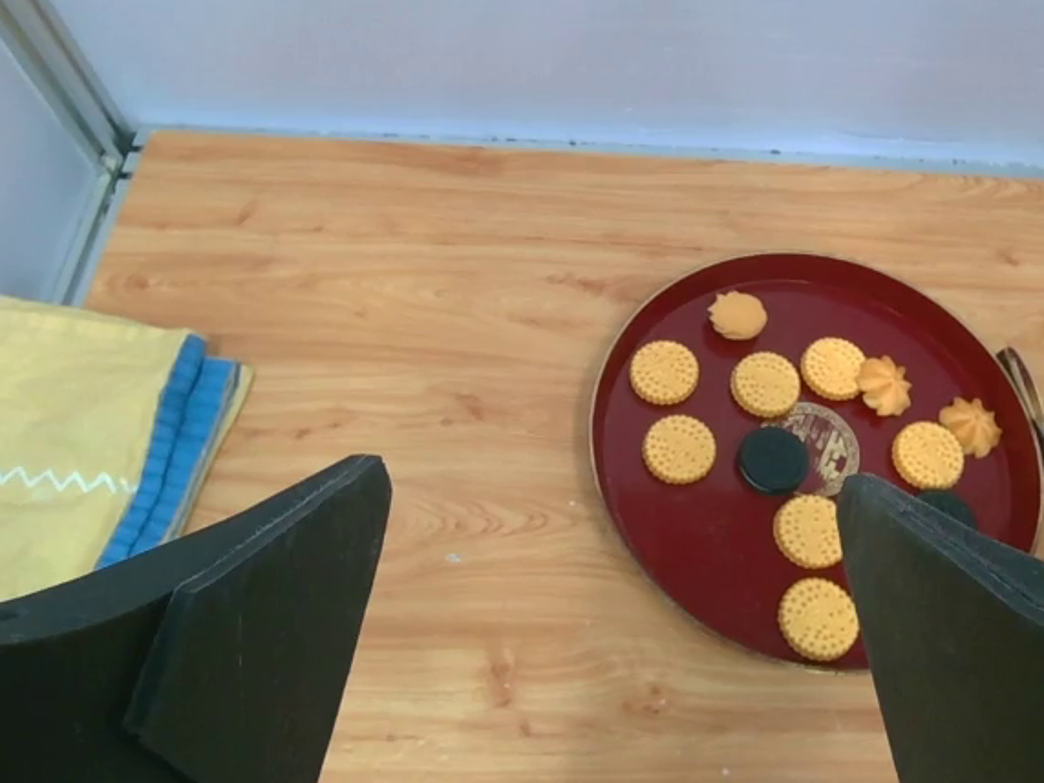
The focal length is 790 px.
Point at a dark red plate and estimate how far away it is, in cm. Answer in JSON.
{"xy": [693, 525], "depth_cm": 51.0}
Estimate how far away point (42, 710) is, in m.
0.062
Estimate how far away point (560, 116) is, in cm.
64.8
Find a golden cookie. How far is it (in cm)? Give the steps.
Location: (818, 615)
Opposite edges: (789, 589), (848, 649)
Apparent size = √((848 - 789)² + (649 - 589)²) = 84 px
Real size ≈ 4.8 cm
Depth = focal length · real size / apparent size = 790 · 4.8 / 84 = 45.1 cm
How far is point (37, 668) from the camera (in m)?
0.061
